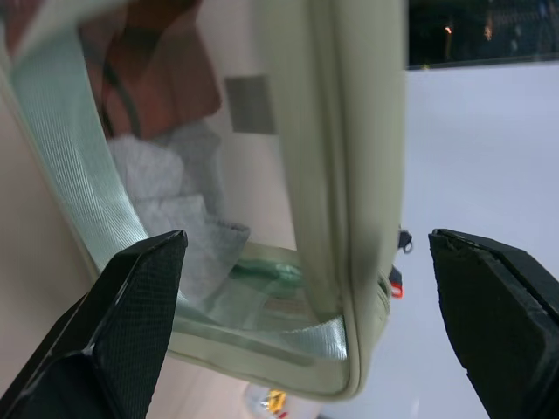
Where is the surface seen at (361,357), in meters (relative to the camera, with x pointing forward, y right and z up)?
(0.123, 0.030, -0.053)

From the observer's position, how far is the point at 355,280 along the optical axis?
103 mm

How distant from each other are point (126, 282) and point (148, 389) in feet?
0.089

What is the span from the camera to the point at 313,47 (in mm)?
75

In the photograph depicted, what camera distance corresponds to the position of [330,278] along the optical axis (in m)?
0.107

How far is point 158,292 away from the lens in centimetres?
8.2

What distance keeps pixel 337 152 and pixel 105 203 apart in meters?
0.096

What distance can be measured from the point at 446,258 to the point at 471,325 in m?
0.018

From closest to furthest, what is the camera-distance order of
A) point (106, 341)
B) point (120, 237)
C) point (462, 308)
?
point (106, 341) → point (462, 308) → point (120, 237)

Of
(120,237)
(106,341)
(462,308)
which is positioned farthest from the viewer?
(120,237)

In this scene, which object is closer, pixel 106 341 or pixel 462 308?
pixel 106 341

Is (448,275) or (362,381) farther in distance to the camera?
(362,381)

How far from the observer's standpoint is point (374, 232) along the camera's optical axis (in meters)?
0.094

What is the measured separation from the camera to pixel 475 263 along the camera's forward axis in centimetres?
7.8

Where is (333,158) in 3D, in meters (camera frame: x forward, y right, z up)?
(0.086, 0.014, 0.012)

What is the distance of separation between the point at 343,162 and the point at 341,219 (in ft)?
0.053

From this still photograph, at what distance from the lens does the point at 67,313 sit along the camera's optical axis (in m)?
0.063

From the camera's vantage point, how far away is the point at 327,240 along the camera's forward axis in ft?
0.326

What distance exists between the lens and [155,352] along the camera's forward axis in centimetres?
7.9

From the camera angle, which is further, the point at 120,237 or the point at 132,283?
the point at 120,237

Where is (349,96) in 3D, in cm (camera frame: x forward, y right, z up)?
(7.8, 1.6, 2.5)

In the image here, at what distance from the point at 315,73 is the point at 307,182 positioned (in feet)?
0.091

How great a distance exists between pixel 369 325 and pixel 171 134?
13.6 cm
